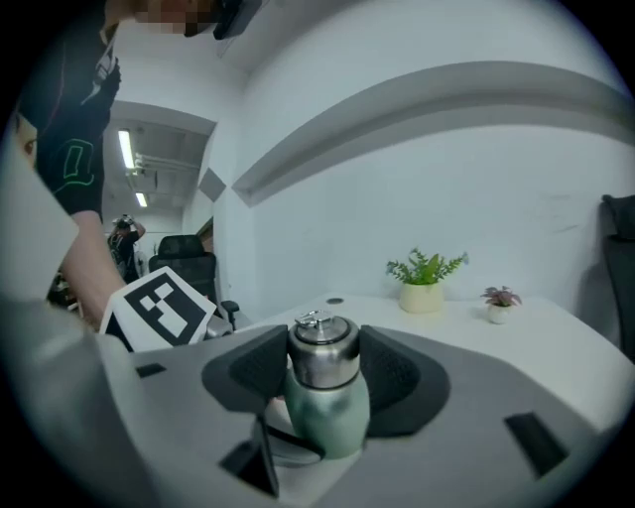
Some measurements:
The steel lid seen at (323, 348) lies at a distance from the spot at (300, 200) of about 29.7 inches.
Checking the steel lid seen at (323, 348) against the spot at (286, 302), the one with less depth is the steel lid seen at (323, 348).
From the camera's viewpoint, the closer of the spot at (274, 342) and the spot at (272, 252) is the spot at (274, 342).
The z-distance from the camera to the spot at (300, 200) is 29.8 inches.
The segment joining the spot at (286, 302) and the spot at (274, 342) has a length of 33.3 inches.
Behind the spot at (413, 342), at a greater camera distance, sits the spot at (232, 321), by 31.5 inches.
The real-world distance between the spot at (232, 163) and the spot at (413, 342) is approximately 54.7 inches.
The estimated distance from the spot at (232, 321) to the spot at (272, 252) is 21.8 inches.
